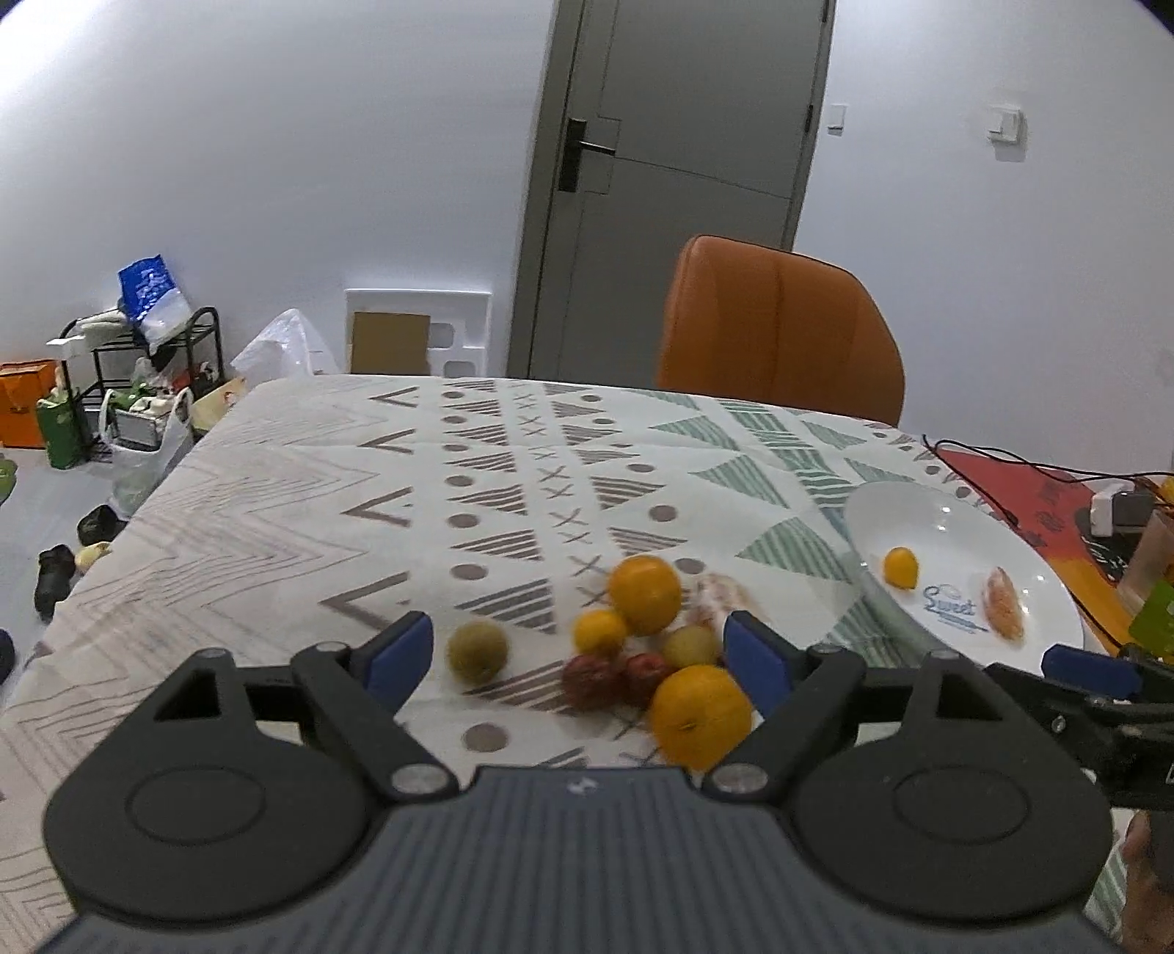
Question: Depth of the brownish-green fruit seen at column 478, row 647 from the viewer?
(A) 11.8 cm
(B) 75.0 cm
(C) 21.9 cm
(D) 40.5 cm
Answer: (C) 21.9 cm

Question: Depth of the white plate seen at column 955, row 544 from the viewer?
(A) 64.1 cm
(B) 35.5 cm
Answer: (B) 35.5 cm

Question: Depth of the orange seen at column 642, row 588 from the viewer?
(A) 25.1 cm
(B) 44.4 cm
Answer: (A) 25.1 cm

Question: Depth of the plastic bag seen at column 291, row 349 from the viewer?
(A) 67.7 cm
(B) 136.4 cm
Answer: (B) 136.4 cm

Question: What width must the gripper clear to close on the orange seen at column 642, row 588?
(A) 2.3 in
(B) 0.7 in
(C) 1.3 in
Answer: (C) 1.3 in

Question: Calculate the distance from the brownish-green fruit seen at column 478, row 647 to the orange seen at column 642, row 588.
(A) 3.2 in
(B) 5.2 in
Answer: (A) 3.2 in

